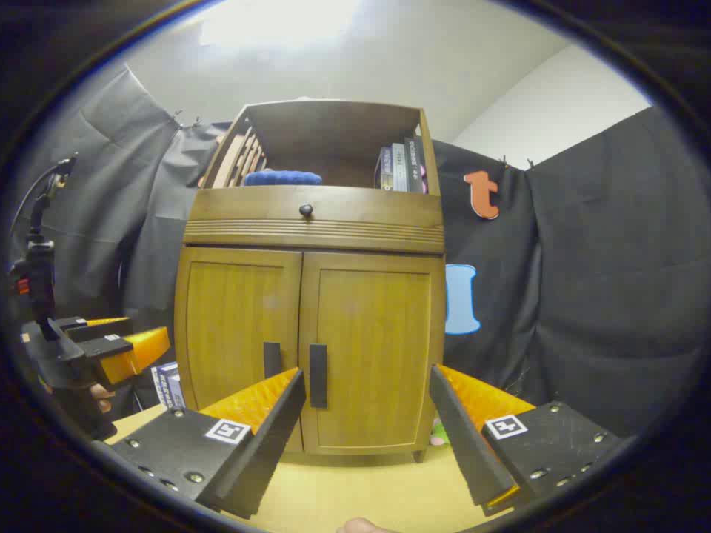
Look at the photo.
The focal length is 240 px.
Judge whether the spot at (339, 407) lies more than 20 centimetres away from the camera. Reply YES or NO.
YES
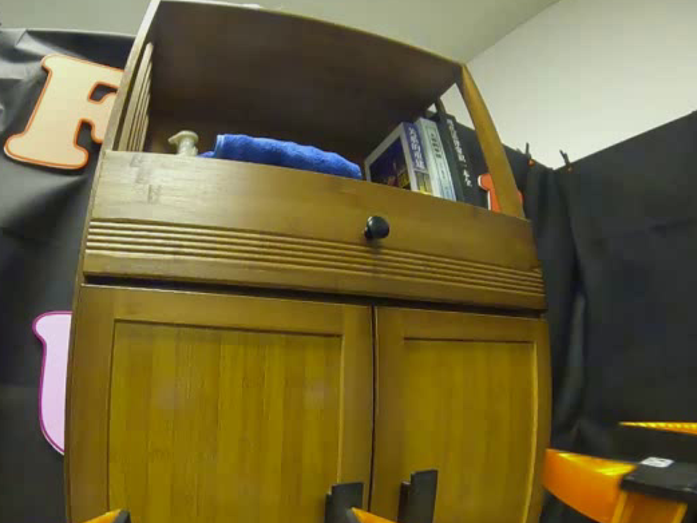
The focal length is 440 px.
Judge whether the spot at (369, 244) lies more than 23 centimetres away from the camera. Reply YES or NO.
YES
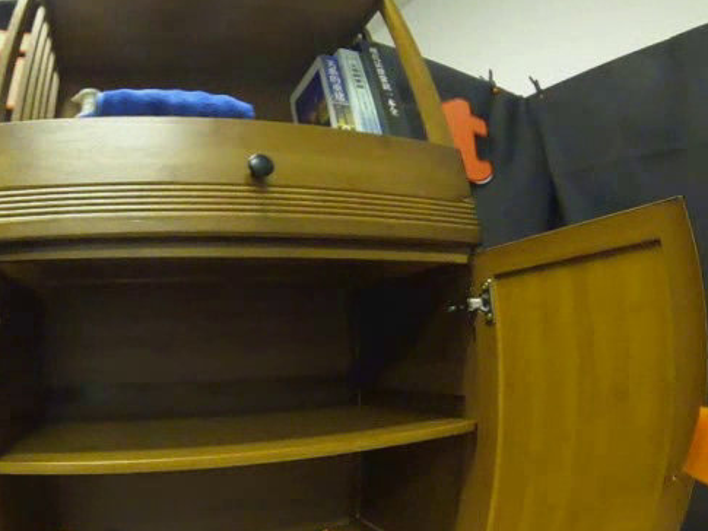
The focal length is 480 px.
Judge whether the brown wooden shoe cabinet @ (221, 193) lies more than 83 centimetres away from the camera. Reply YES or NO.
NO
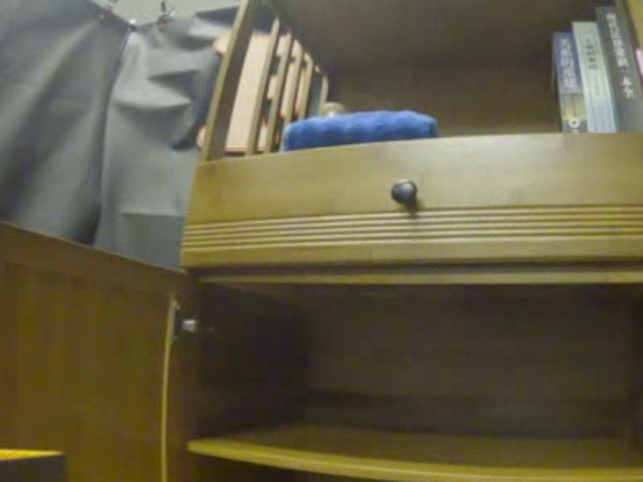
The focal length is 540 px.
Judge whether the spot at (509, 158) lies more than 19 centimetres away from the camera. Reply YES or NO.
YES
